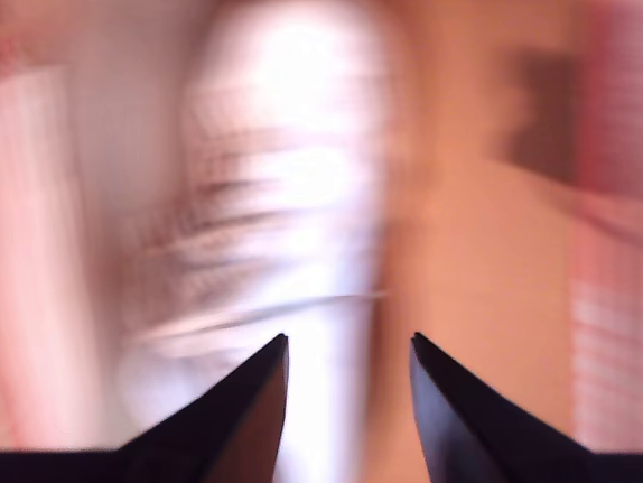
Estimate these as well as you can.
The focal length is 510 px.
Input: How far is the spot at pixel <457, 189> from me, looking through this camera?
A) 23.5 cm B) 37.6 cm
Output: A
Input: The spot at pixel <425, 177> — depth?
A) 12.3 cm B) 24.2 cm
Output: B
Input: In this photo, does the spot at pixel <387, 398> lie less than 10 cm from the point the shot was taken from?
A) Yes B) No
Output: B
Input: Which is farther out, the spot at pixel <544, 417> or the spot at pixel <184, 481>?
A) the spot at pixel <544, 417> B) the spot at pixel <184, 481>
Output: A
